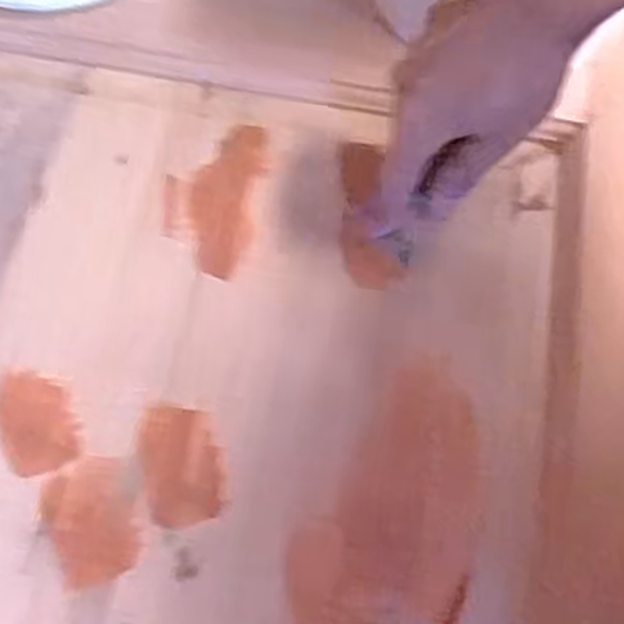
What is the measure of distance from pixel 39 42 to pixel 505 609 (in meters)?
0.438

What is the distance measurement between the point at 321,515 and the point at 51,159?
26.7 cm

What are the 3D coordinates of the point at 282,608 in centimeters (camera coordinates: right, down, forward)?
(-1.4, 13.5, 43.6)

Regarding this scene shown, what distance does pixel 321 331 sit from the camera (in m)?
0.509

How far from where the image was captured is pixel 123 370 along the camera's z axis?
495 millimetres

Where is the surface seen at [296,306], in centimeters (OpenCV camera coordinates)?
(-0.9, -0.3, 51.6)

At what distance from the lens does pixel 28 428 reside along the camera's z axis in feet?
1.558

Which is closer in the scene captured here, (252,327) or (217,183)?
(252,327)

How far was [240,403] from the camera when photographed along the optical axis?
485 millimetres

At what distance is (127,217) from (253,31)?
0.519 feet

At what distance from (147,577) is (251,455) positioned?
0.076 meters

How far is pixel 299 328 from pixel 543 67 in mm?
179

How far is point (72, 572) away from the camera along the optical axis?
1.440ft

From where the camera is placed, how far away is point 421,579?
447 millimetres

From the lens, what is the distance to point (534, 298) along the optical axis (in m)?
0.528

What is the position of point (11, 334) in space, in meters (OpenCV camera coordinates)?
(-0.160, 0.012, 0.503)

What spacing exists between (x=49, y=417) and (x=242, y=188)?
0.175 m

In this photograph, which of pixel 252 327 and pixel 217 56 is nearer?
pixel 252 327

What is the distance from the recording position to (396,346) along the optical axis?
50.4 cm

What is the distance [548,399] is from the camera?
489 millimetres
